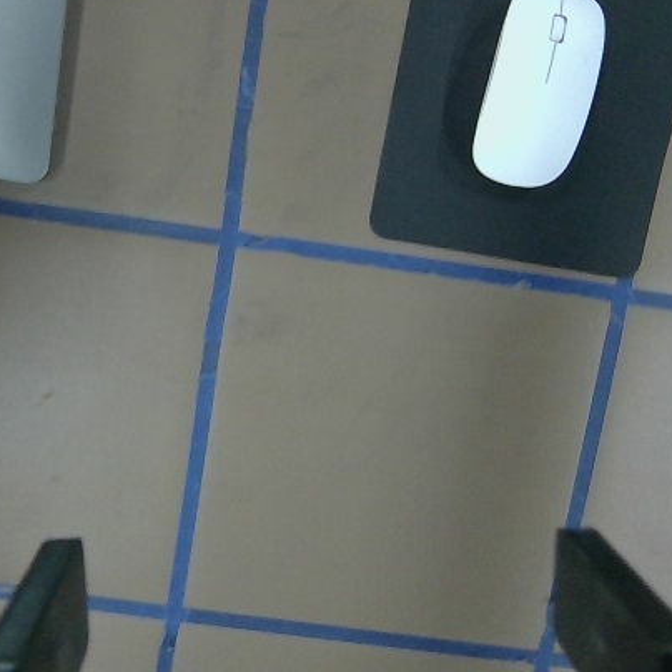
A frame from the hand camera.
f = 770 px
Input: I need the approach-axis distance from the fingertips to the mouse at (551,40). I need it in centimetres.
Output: 27.3 centimeters.
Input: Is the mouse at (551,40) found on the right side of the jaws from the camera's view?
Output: Yep.
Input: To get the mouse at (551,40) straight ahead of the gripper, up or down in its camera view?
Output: Up.
